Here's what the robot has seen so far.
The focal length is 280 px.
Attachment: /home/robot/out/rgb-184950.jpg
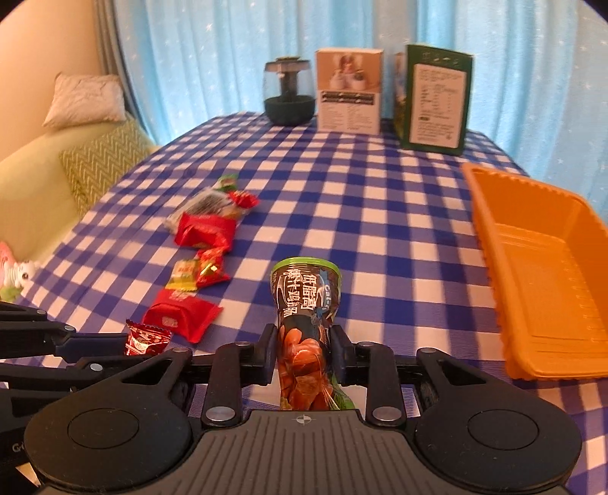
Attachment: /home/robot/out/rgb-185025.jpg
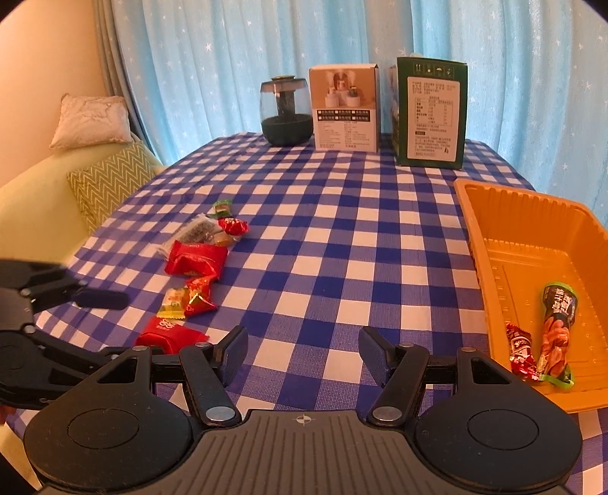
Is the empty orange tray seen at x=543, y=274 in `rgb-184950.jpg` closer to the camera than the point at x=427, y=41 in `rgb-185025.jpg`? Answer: Yes
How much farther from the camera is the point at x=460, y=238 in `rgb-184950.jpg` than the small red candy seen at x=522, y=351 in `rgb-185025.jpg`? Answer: 12.9 cm
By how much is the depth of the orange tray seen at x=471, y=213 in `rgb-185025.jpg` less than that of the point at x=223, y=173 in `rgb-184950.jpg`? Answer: 20.1 cm
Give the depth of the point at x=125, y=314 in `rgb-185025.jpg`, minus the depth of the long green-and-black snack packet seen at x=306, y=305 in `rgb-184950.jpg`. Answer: 12.3 cm
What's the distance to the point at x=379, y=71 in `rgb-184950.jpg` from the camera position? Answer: 45.5 cm
